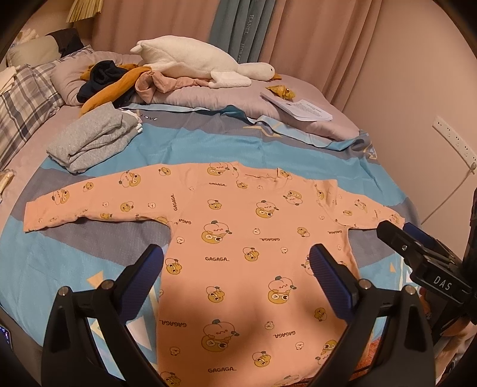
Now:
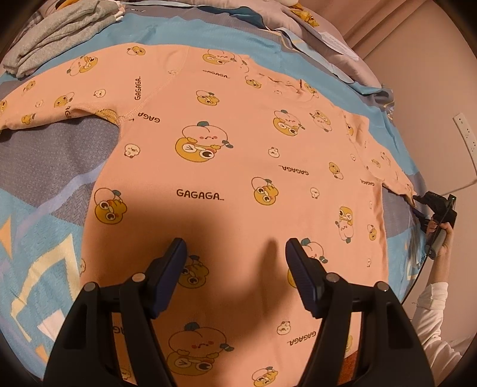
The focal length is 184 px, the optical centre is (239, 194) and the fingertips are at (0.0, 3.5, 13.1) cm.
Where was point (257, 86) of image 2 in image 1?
[245, 187]
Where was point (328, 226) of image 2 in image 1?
[296, 268]
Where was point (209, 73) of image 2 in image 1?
[213, 185]
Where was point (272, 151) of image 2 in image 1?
[255, 230]
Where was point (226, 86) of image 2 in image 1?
[225, 193]
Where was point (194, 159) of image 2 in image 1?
[212, 242]
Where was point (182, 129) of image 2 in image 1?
[203, 226]
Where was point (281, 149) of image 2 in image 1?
[261, 228]
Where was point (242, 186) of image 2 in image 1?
[238, 253]
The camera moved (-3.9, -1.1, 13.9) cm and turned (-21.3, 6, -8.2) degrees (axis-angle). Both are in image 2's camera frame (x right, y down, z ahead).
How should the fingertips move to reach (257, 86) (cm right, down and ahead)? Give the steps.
Match in image 1: (245, 187)
Lens distortion: too large to triangulate
Depth ~ 20.9 cm
Right of the camera ~ 2.4 cm
Down from the camera ~ -14.1 cm
From the fingertips = (right, down, depth) - fingertips = (2.4, -14.1, 20.9) - (0.0, 3.5, 13.1) = (2.4, -17.6, 7.8) cm
Between the fingers? no
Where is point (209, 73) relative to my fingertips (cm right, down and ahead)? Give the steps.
Match in image 1: (213, 185)
Lens distortion: too large to triangulate
Depth ~ 18.5 cm
Right of the camera ~ -3.6 cm
Down from the camera ~ -14.7 cm
From the fingertips = (right, down, depth) - fingertips = (-3.6, -14.7, 18.5) - (0.0, 3.5, 13.1) = (-3.6, -18.2, 5.4) cm
Between the fingers? no
